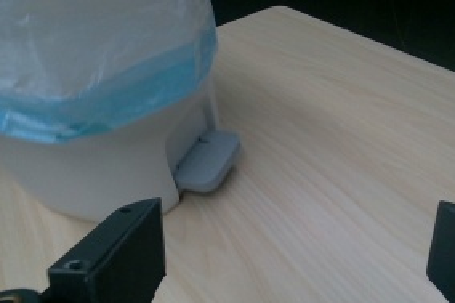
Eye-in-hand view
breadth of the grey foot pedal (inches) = 1.5
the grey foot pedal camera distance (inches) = 11.3
